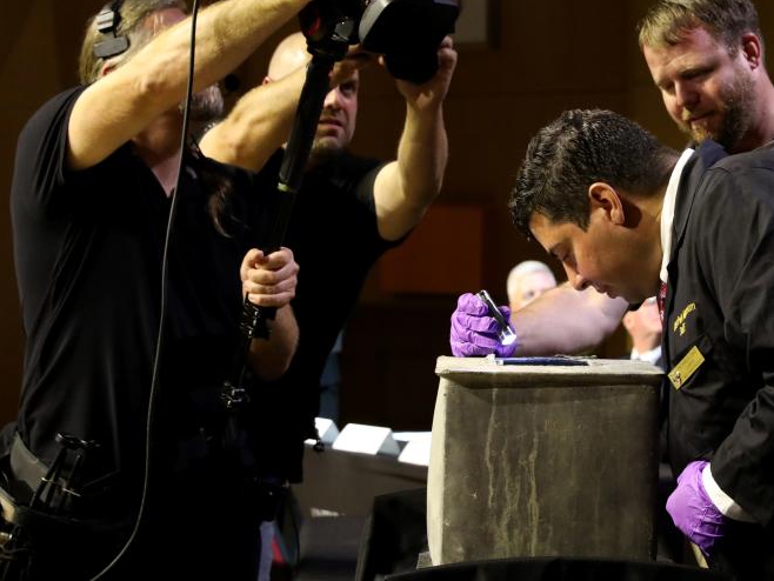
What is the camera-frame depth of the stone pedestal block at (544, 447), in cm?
456.9
